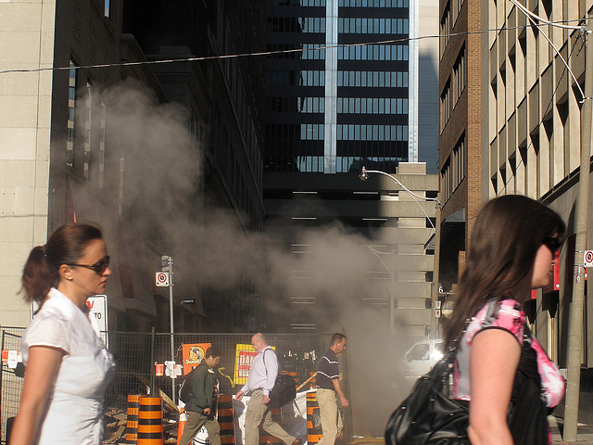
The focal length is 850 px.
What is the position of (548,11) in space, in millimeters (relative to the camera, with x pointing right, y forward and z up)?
(5999, 20234, 5009)

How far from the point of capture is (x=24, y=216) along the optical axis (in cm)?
1331

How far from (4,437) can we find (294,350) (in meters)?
3.96

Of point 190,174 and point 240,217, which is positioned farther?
point 240,217

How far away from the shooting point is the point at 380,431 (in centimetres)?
1285

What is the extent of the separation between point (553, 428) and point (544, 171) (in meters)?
8.33

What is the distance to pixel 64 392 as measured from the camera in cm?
281

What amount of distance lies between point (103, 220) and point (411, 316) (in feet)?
214

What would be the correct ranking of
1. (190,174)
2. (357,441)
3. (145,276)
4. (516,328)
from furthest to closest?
(190,174) > (145,276) > (357,441) > (516,328)

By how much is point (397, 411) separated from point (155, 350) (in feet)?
33.6

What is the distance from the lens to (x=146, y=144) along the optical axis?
785 inches

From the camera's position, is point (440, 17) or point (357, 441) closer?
point (357, 441)

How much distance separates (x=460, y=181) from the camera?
108 ft

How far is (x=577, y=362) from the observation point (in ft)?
40.9

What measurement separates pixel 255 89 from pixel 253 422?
160ft

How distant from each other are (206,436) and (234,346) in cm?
212

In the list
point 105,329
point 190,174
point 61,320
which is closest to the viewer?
point 61,320

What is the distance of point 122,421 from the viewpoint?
460 inches

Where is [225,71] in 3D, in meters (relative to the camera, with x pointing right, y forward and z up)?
(-3.01, 36.12, 6.39)

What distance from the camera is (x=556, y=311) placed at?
19.4m

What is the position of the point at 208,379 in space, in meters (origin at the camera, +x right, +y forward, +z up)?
(-0.98, 9.57, -1.76)

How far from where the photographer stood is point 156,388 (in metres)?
12.4

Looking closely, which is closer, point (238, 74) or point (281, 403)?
point (281, 403)
